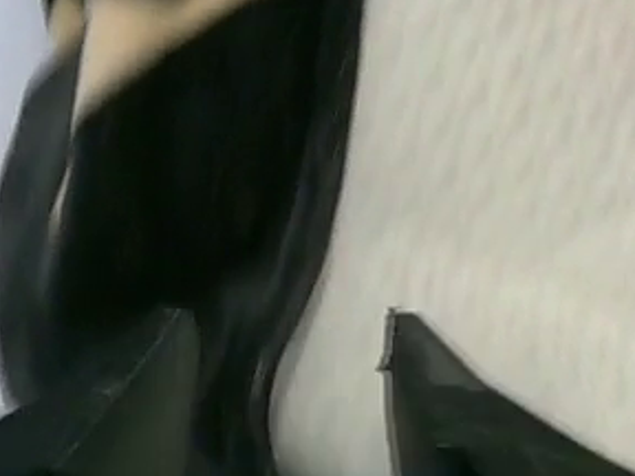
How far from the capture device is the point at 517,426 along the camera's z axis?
9.3 centimetres

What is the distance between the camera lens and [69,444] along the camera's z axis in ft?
0.29

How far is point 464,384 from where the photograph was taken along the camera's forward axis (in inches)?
4.19

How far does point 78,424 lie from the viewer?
94 mm

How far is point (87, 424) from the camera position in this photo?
0.09 m

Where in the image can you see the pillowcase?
(203, 23)
